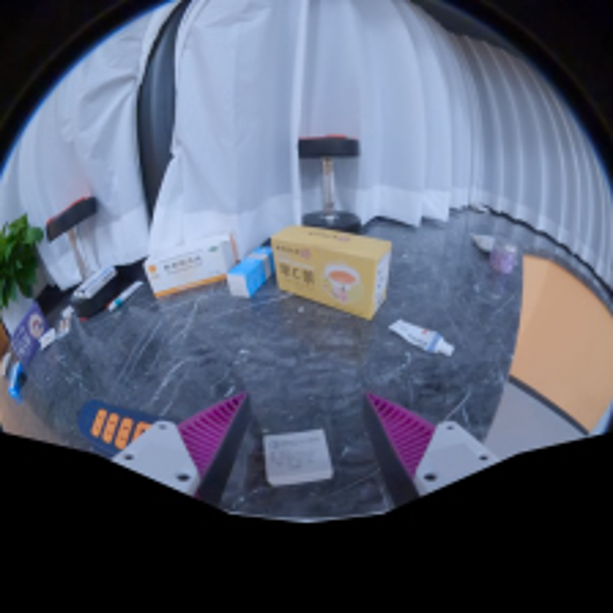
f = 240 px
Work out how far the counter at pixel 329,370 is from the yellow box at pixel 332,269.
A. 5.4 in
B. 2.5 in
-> A.
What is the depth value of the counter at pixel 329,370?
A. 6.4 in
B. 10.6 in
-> B.
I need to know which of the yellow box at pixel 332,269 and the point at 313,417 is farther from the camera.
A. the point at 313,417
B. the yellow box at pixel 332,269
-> B.
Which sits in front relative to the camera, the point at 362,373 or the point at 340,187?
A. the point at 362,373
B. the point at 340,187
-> A.
